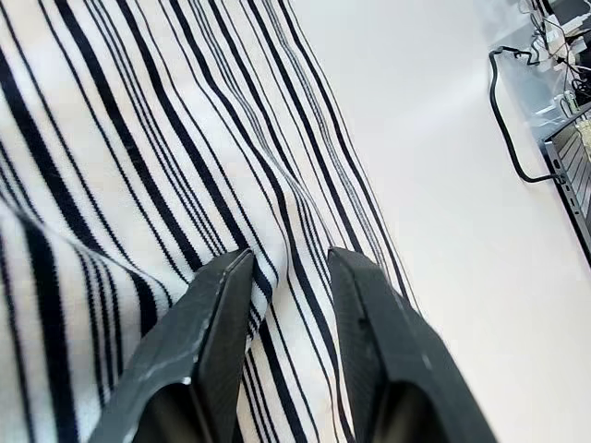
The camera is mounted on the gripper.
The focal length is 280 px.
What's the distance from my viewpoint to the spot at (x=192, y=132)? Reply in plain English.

The camera is 105mm from the spot at (x=192, y=132).

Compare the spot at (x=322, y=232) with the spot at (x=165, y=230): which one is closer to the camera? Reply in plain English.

The spot at (x=165, y=230) is nearer.

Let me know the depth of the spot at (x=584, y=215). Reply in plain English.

It's 373mm away.

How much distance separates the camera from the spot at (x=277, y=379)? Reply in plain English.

Around 99mm.

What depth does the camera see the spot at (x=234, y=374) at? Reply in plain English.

About 74mm from the camera.

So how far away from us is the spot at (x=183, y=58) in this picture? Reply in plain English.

It's roughly 109mm from the lens.

